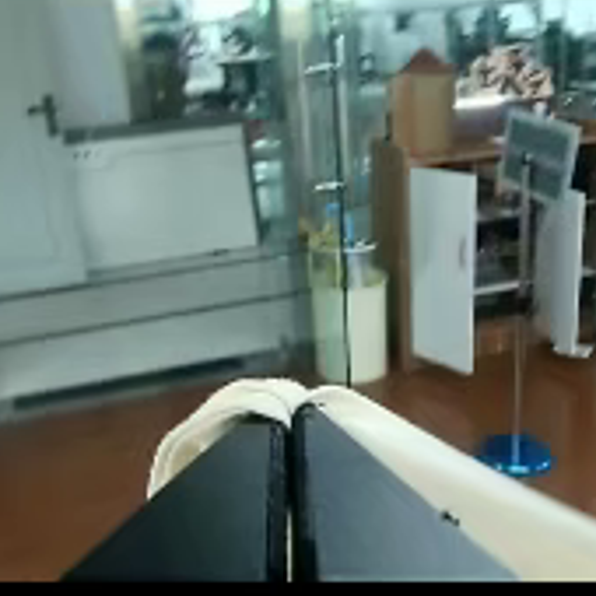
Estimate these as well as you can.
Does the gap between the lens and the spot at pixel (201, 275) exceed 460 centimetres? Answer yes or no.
no

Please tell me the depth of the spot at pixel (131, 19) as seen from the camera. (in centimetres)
I'd estimate 245.5 centimetres.

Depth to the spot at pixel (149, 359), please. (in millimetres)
Somewhere near 2762 millimetres.

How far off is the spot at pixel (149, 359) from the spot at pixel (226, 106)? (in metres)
My estimate is 0.850 metres.

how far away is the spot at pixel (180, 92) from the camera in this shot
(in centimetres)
256.6 centimetres, roughly.

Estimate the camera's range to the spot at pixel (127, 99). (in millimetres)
Approximately 2520 millimetres.

